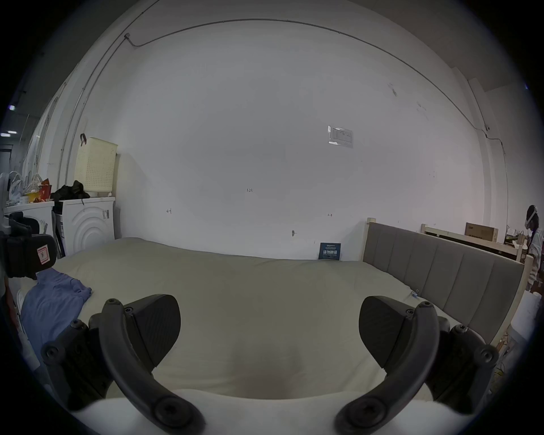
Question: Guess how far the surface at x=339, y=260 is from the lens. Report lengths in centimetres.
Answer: 118.6cm.

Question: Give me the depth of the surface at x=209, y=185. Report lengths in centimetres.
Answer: 109.5cm.

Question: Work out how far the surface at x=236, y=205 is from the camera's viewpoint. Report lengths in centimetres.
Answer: 111.5cm.

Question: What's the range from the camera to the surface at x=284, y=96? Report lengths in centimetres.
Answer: 105.0cm.

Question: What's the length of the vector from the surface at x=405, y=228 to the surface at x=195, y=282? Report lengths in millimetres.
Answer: 1727mm.

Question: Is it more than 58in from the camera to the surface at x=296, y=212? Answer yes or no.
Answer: No.

